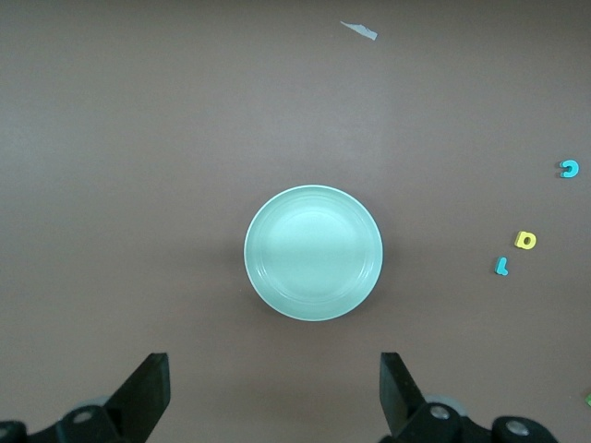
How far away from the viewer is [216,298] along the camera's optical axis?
1.807ft

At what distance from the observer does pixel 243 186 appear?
0.529m

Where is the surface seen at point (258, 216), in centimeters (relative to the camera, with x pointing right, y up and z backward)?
(-5.7, 1.3, -50.7)

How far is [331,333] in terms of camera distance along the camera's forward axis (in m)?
0.549

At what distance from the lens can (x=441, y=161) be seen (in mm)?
512

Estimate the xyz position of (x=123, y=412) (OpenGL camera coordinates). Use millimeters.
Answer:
(-56, -60, -114)

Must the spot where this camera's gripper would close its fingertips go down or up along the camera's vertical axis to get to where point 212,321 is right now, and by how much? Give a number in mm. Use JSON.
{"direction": "down", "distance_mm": 87}

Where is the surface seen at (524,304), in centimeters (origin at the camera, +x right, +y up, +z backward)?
(33.9, -11.8, -53.0)

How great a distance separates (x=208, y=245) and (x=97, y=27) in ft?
1.159

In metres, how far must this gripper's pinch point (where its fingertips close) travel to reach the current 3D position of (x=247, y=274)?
0.386

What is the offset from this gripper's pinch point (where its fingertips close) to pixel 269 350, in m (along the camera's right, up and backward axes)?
(-0.035, -0.132, -0.392)

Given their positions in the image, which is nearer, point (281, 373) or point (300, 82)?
point (300, 82)

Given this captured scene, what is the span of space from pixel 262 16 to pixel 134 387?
0.516m

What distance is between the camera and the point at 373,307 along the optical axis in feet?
1.776

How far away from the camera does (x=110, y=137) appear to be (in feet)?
1.735

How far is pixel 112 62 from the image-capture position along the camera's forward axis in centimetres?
51.6

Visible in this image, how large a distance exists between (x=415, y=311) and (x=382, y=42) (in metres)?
0.392

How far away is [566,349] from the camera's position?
53.5 centimetres

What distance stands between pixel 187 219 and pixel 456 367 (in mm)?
469

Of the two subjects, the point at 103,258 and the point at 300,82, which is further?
the point at 103,258

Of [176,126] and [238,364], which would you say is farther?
[238,364]

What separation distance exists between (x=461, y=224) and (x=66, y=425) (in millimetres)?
522

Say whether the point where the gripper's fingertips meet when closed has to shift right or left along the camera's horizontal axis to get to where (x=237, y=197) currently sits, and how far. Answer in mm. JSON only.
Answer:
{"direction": "left", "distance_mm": 79}

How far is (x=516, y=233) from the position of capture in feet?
1.702

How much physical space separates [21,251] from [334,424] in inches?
22.19
